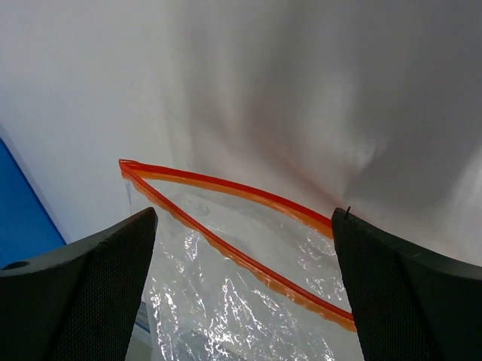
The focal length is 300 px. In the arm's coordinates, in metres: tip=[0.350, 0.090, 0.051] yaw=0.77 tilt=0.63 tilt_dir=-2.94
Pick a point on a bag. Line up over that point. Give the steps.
Bag: pixel (275, 259)
Where the gripper would land: (283, 158)
Offset right in the picture ≈ 0.003 m
Offset up in the picture ≈ -0.086 m
Picture right, in the arm's axes = (cos(yaw), sin(yaw)) = (cos(0.77), sin(0.77)) = (0.718, 0.696)
Picture up, in the arm's axes = (-sin(yaw), cos(yaw)) = (-0.696, 0.718)
Move = offset right × picture right + offset up × picture up = 0.003 × (0.718, 0.696) + (-0.086) × (-0.696, 0.718) = (0.062, -0.060) m
New position = tip + move = (0.350, 0.090) + (0.062, -0.060) = (0.412, 0.030) m
Length of the move = √(0.062² + (-0.060)²) = 0.086 m
Already lined up (within 0.02 m)? 0.086 ≥ 0.02, so no
